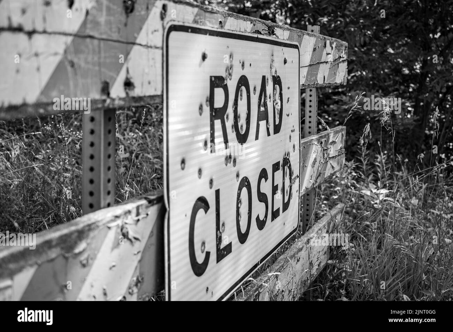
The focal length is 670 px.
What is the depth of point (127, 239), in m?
1.58
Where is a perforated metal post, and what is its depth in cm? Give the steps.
Pixel: (309, 132)
Edges: (303, 233), (312, 25)
Apparent size = √((312 - 303)² + (233 - 25)²) = 208 px
True size ≈ 90.0 cm
Depth = focal length × true size / apparent size = 670 × 90.0 / 208 = 289.9 cm
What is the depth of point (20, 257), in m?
1.41
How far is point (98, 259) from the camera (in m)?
1.52
